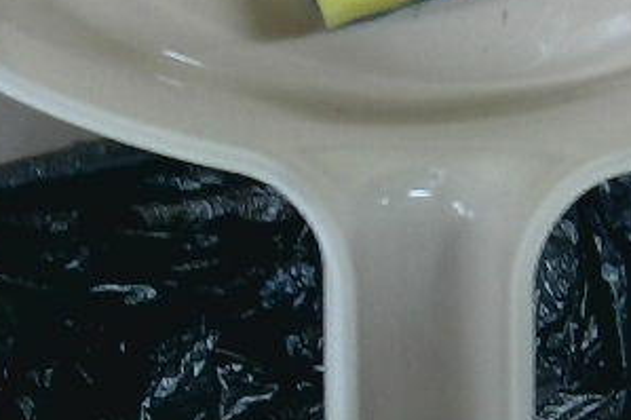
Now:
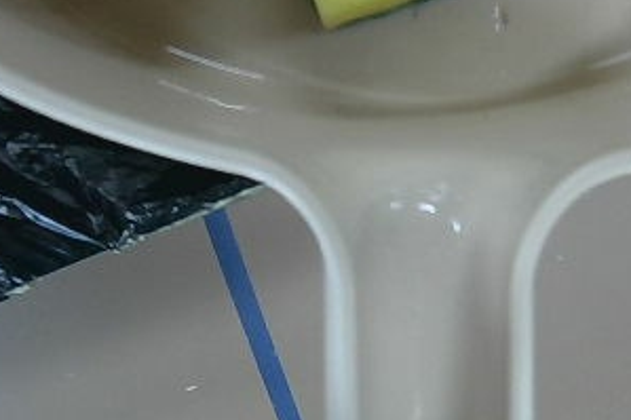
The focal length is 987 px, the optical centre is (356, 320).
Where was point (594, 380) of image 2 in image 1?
out of view
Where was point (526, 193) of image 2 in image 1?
moved
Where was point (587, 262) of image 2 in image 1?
out of view
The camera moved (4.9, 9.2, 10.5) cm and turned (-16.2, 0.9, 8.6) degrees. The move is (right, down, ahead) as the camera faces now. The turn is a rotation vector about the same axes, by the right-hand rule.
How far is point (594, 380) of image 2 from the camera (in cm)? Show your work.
Same point in image 1: out of view, so can't triangulate
Depth ≈ 44.5 cm
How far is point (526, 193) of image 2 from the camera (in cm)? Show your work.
Same point in image 1: it moved, so can't triangulate
Depth ≈ 14.5 cm
